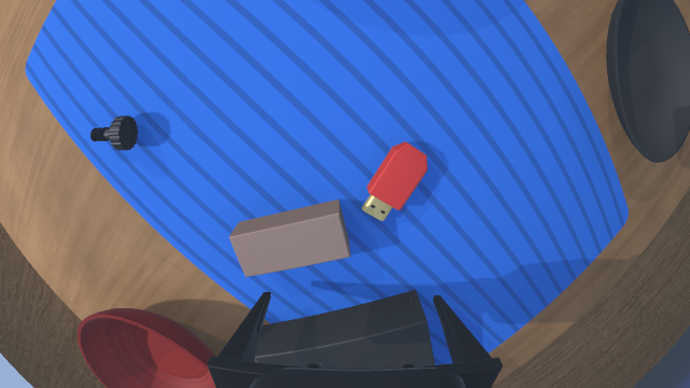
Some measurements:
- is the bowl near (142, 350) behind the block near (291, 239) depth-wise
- Yes
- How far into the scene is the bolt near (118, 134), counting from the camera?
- 12.9 centimetres
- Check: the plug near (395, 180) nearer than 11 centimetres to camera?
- No
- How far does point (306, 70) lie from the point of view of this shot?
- 14.3 centimetres
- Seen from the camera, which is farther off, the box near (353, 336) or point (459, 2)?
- The box near (353, 336)
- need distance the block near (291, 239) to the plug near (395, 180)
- 5.9 centimetres
